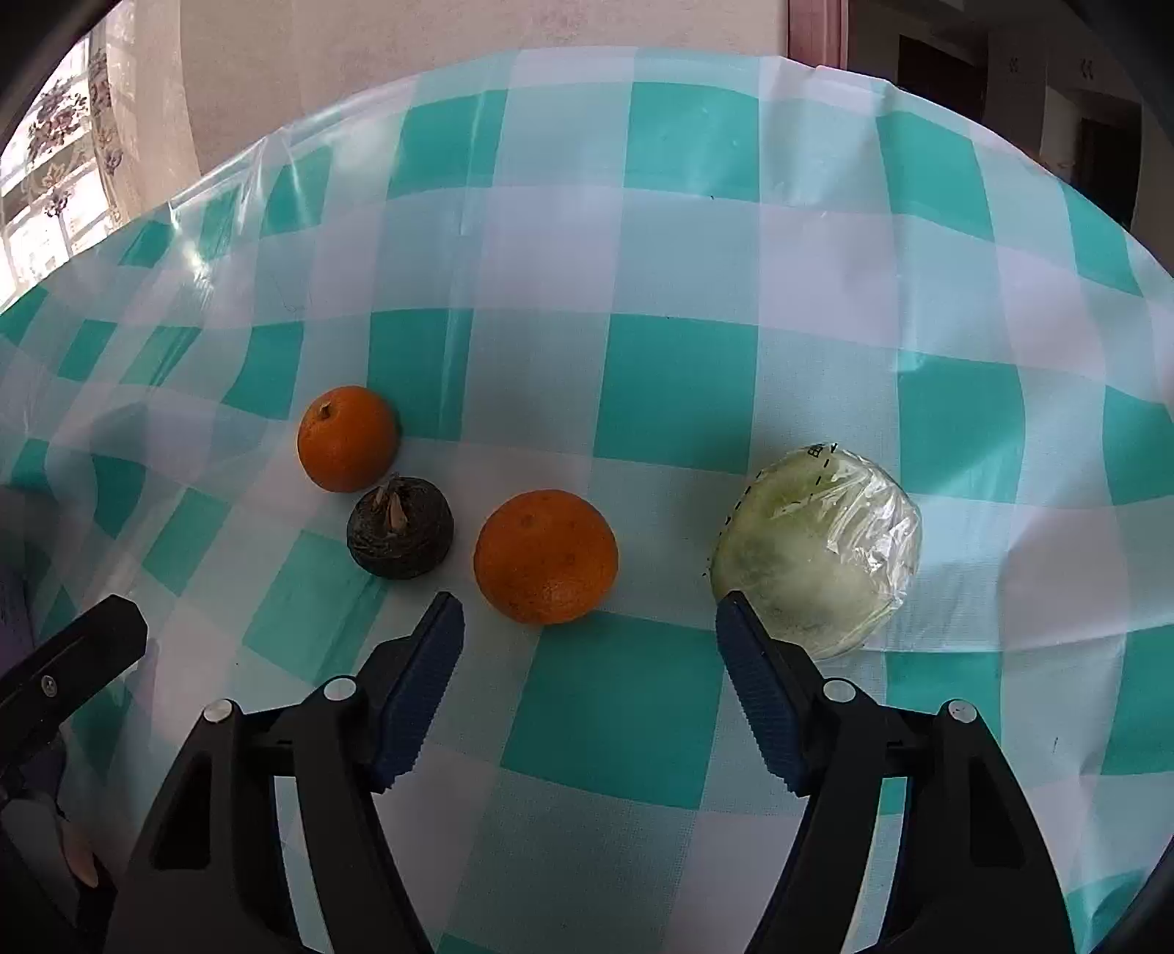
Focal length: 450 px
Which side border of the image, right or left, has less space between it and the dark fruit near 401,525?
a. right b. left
b
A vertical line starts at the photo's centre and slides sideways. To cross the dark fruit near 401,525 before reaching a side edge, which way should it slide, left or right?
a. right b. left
b
